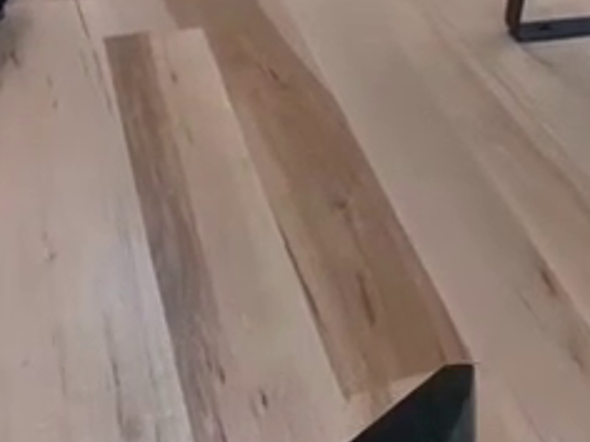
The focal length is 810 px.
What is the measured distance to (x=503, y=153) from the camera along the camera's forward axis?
1.108 ft

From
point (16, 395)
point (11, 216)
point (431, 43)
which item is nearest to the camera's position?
point (16, 395)

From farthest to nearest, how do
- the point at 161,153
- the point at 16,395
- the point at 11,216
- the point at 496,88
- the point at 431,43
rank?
the point at 431,43
the point at 496,88
the point at 161,153
the point at 11,216
the point at 16,395

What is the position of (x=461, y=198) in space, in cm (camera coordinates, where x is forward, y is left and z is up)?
(31.8, -6.6, 0.9)

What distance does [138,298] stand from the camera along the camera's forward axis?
0.937 ft

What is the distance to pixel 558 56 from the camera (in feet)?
1.304

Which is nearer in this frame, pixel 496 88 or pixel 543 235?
pixel 543 235

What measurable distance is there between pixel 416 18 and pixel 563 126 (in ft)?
0.365

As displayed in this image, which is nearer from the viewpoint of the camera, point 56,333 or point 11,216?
point 56,333

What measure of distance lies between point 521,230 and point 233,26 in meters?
0.191

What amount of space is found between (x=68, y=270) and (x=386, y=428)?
0.229m

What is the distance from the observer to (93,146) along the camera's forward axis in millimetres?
349

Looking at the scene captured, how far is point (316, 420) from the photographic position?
0.244 metres

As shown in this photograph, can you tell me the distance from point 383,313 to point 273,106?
0.129m

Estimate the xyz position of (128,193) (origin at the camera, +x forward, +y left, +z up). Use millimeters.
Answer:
(327, 58, 10)

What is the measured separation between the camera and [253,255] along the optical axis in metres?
0.298

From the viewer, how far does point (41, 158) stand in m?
0.345

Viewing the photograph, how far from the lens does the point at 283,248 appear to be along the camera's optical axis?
30.1 cm

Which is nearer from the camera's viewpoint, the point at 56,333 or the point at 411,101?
the point at 56,333

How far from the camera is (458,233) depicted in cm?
30.2

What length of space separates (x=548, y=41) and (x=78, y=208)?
24.0 centimetres

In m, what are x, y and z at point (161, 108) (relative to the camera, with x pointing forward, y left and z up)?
(0.368, 0.052, 0.047)

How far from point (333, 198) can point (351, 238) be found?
0.078 ft
